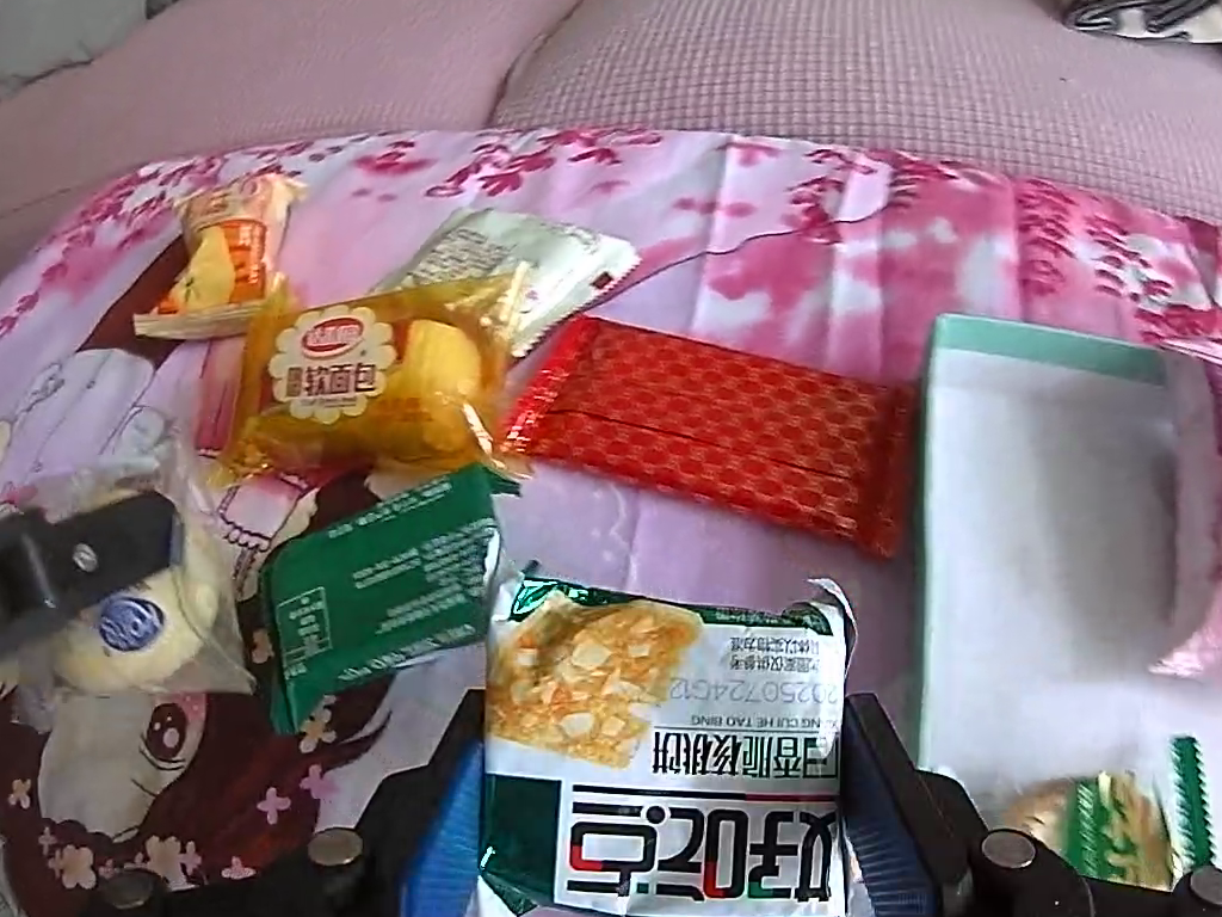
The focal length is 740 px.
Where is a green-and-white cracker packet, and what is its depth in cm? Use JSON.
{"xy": [668, 748], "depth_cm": 10.4}
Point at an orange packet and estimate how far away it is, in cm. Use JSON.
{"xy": [233, 258], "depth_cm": 23.2}
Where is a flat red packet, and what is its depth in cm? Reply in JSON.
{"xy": [722, 437], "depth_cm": 20.8}
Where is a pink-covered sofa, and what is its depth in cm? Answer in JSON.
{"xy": [770, 31], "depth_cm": 35.1}
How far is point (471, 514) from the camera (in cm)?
18.3
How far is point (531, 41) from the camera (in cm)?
45.0
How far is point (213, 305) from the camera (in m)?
0.233
